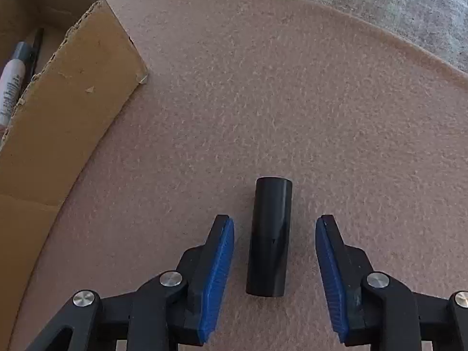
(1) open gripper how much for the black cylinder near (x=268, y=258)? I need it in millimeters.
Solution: 16 mm
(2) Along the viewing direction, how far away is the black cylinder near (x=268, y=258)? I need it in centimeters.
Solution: 11.9 cm
